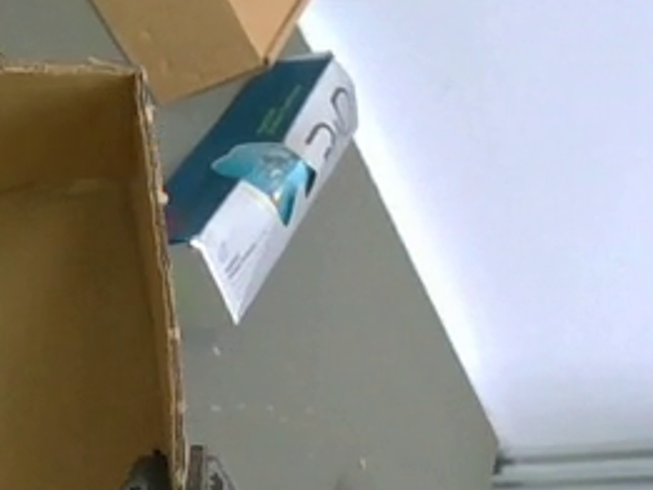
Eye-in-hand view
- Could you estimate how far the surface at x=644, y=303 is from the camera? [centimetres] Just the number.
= 72.4
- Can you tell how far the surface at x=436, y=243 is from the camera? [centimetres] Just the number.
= 73.2
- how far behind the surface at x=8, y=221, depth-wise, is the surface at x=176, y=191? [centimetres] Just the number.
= 27.4
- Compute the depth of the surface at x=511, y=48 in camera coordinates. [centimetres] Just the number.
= 63.3
